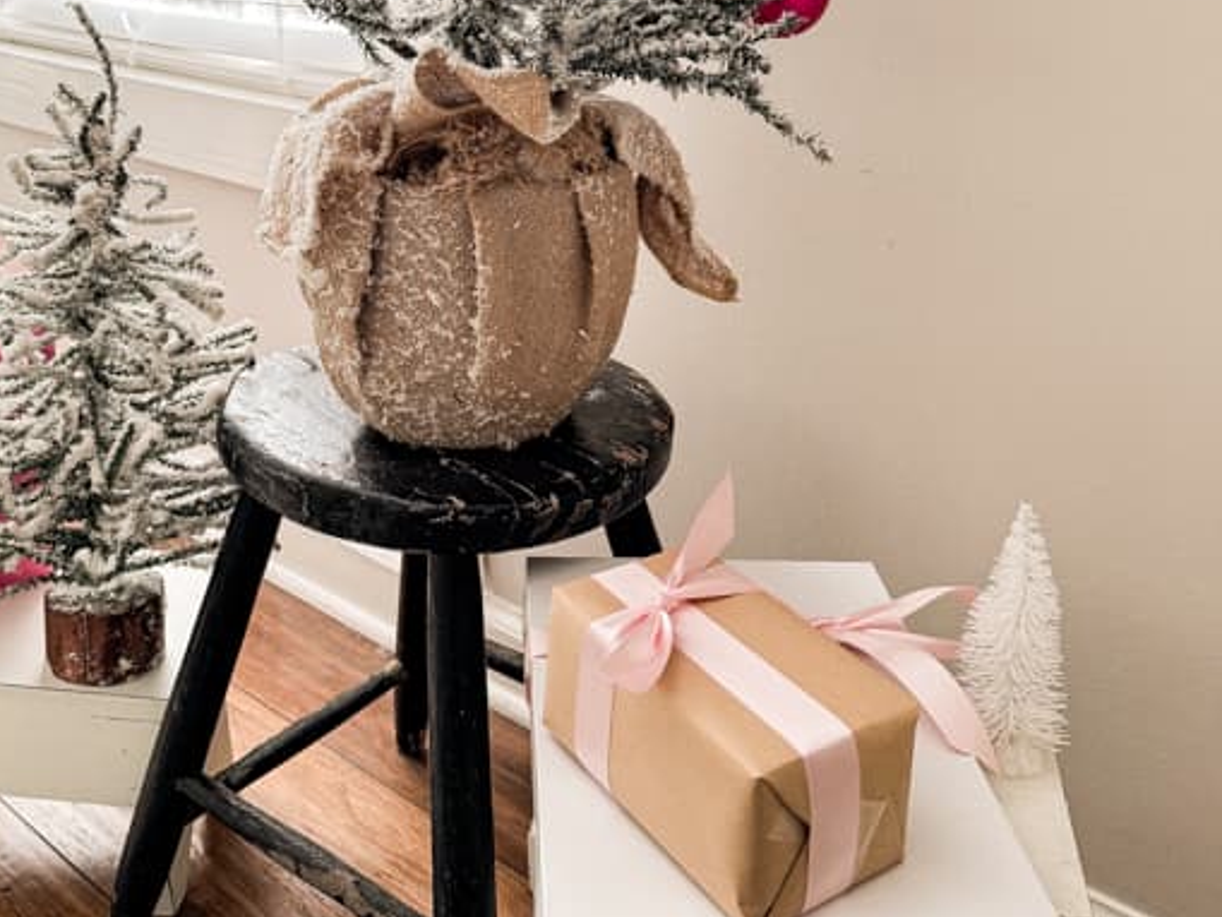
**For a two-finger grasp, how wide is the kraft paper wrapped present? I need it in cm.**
Around 21.4 centimeters across.

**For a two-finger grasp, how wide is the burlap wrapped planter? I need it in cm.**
Around 25.4 centimeters across.

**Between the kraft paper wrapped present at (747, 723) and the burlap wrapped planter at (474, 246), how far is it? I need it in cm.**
Roughly 31.4 centimeters in a straight line.

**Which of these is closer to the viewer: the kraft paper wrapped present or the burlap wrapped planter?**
Looks like the kraft paper wrapped present.

